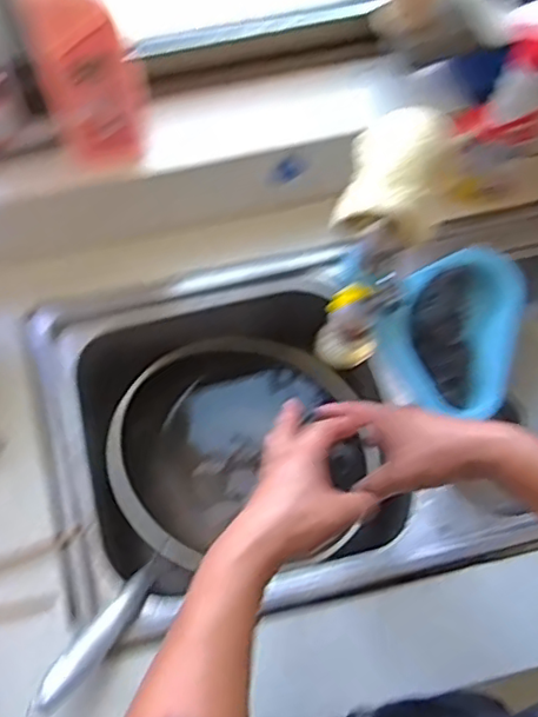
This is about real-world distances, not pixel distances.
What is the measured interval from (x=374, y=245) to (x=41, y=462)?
1.506 feet

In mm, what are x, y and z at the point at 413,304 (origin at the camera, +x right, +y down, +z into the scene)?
(173, -62, 851)

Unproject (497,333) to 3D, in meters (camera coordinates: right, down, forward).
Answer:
(0.285, -0.028, 0.889)

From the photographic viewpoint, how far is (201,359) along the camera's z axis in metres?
0.94

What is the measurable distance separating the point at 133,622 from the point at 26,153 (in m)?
0.53

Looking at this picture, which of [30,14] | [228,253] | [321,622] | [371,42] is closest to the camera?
[30,14]

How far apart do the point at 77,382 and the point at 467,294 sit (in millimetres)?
490

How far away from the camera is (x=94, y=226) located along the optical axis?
868 millimetres

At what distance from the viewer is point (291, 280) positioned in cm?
88.5

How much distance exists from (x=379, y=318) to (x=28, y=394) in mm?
425

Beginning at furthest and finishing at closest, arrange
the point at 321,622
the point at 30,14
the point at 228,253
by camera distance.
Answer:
the point at 228,253, the point at 321,622, the point at 30,14

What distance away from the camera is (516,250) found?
0.95 m

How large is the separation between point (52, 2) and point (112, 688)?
2.142 ft

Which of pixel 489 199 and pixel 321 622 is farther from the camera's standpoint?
pixel 489 199

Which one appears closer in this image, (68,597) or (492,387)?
(68,597)

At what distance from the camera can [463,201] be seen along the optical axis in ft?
3.07

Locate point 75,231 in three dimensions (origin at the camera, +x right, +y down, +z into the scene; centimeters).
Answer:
(-23.5, -15.2, 86.5)

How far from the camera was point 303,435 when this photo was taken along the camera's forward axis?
586 mm

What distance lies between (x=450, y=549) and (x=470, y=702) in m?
0.15

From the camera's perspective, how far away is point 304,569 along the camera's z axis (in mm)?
744

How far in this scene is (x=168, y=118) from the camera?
2.645 ft

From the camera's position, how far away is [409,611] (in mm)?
733

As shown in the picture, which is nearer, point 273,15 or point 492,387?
point 273,15
